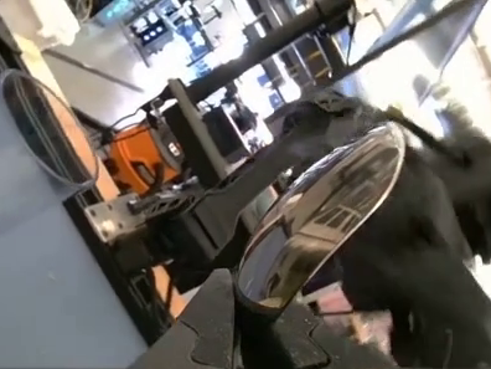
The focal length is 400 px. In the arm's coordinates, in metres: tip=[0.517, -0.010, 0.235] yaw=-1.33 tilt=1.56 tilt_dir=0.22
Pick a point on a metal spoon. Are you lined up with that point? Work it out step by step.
Metal spoon: at (325, 214)
Where the gripper would land if lowered vertically: left of the image
Offset right in the image ≈ -0.018 m (measured in the arm's xy plane; from this camera angle, the point appears right of the landing spot)
Offset up in the image ≈ -0.019 m
Image right, in the arm's axes = (cos(yaw), sin(yaw)) = (cos(-1.33), sin(-1.33)) = (0.238, -0.971)
Image up, in the arm's axes = (-sin(yaw), cos(yaw)) = (0.971, 0.238)
Move = offset right × image right + offset up × image up = -0.018 × (0.238, -0.971) + (-0.019) × (0.971, 0.238) = (-0.023, 0.013) m
Goal = tip + move = (0.517, -0.010) + (-0.023, 0.013) = (0.494, 0.003) m
Length of the move = √((-0.023)² + 0.013²) = 0.026 m
Lined up (within 0.02 m)? 0.026 ≥ 0.02, so no
